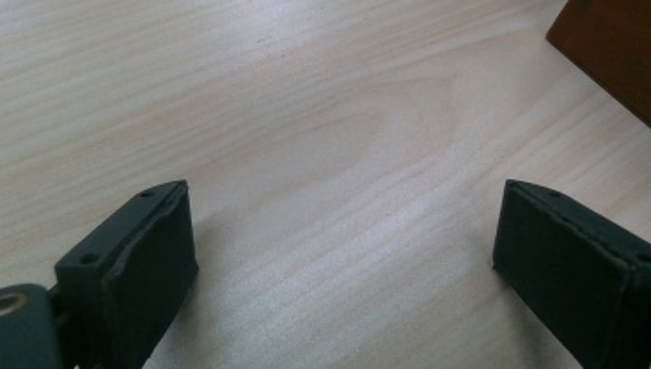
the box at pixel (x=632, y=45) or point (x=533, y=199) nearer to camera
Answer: point (x=533, y=199)
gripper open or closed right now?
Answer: Open, with nothing between the fingers
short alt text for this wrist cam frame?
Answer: Black gripper fingers over a pale wood-grain surface
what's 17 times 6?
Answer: 17 times 6 is 102.
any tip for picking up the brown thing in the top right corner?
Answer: Move the camera so more of it is in view before trying to grasp it, since most of it is cut off.
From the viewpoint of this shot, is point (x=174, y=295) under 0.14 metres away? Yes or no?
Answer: yes
